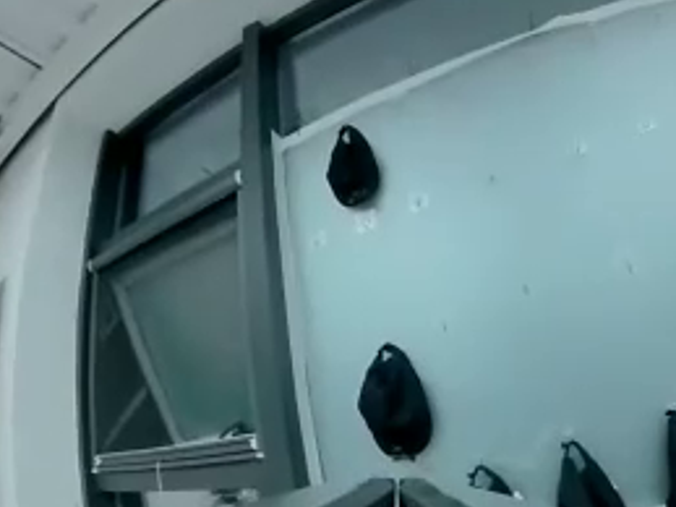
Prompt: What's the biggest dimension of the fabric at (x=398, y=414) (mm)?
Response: 225 mm

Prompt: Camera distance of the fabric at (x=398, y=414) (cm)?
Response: 79.6 cm

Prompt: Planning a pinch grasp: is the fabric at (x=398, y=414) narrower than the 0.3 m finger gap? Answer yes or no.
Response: yes

